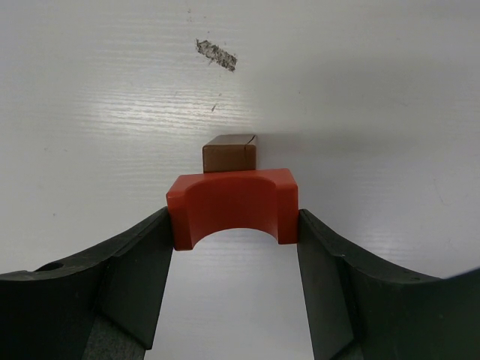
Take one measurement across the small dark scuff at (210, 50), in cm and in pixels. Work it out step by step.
Real size: about 3.1 cm
Opposite edges: (196, 42), (235, 65)
Size in pixels = sqrt((235 - 196)^2 + (65 - 42)^2) = 45 px
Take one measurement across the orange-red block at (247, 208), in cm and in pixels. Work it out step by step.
Real size: about 5.9 cm
Opposite edges: (169, 213), (297, 205)
Size in pixels = sqrt((297 - 169)^2 + (213 - 205)^2) = 128 px
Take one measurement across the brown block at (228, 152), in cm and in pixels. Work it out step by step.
Real size: about 2.9 cm
Opposite edges: (202, 154), (255, 151)
Size in pixels = sqrt((255 - 202)^2 + (154 - 151)^2) = 53 px
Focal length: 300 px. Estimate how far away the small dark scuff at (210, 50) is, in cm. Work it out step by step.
Depth = focal length * real size / size in pixels = 300 * 3.1 / 45 = 20.7 cm
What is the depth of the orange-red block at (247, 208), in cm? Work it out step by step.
Depth = focal length * real size / size in pixels = 300 * 5.9 / 128 = 13.8 cm
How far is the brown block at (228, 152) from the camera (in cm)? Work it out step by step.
Depth = focal length * real size / size in pixels = 300 * 2.9 / 53 = 16.4 cm
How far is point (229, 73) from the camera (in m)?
0.205
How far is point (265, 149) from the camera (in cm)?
21.6
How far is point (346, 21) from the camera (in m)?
0.194
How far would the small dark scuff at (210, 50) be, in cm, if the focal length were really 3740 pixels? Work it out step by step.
Depth = focal length * real size / size in pixels = 3740 * 3.1 / 45 = 257.6 cm
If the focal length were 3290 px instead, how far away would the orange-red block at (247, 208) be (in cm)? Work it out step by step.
Depth = focal length * real size / size in pixels = 3290 * 5.9 / 128 = 151.6 cm
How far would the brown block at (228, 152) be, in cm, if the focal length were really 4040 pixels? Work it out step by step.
Depth = focal length * real size / size in pixels = 4040 * 2.9 / 53 = 221.1 cm
